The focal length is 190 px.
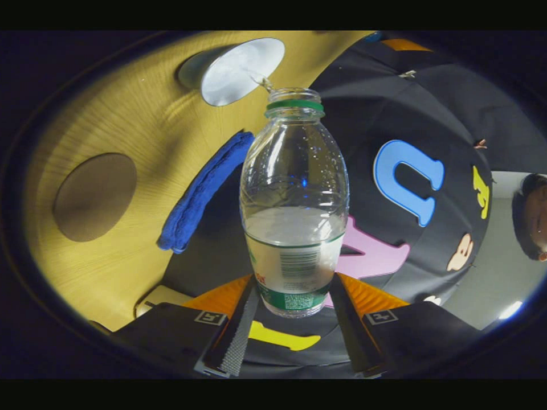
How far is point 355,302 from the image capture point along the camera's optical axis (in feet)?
0.292

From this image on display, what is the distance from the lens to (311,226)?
92 mm

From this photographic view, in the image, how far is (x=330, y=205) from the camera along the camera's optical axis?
0.092m

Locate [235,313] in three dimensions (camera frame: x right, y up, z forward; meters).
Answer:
(-0.022, -0.067, 0.086)

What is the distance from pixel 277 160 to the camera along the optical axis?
9.1 centimetres

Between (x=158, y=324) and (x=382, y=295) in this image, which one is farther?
(x=382, y=295)

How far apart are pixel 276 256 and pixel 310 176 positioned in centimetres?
5.1

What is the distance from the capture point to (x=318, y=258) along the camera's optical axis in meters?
0.099

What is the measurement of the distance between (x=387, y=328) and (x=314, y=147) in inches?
4.13

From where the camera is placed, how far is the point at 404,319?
5.5cm

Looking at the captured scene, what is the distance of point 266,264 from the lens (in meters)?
0.106

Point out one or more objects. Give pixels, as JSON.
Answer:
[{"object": "teacup", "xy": [239, 71]}, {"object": "clear water bottle", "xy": [293, 216]}]

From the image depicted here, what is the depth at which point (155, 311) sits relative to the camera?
6.8 cm

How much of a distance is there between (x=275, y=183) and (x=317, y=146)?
0.030 m

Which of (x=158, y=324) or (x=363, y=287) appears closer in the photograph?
(x=158, y=324)

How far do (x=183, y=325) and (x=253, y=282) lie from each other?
0.076 m

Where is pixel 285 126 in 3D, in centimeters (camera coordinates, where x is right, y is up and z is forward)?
(0.5, 4.7, 9.2)
